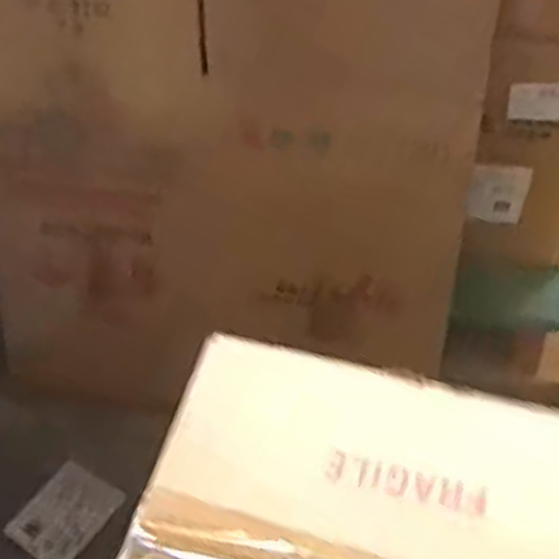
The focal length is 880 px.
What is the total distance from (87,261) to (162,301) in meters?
0.084

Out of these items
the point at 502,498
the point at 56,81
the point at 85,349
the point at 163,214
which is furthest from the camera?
the point at 85,349

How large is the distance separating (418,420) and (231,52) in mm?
395

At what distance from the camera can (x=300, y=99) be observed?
0.752 m

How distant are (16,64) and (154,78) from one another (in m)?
0.124

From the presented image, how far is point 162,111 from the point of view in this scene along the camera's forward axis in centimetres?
76.2

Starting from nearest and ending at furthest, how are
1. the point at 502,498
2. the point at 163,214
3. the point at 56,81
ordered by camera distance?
the point at 502,498 < the point at 56,81 < the point at 163,214

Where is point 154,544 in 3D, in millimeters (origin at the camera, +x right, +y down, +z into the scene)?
(-56, 119, 408)

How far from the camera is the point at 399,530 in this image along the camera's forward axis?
42.2 centimetres

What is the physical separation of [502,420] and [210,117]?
0.417m

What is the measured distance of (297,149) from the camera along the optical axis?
2.545 feet

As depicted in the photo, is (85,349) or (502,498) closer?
(502,498)

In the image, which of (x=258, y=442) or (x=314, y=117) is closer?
(x=258, y=442)

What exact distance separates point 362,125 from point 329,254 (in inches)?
5.12

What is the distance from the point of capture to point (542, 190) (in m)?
0.879

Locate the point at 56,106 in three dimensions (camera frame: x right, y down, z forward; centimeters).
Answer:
(-19.9, -15.5, 77.9)

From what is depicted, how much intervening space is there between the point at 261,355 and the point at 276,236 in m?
0.370

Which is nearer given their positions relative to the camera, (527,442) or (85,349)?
(527,442)

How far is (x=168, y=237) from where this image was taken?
2.791 ft

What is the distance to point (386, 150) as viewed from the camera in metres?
0.768

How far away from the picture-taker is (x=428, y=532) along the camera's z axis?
16.56 inches

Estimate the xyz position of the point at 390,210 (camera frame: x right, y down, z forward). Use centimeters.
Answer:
(10.0, -6.3, 79.4)

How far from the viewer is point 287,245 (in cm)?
83.2
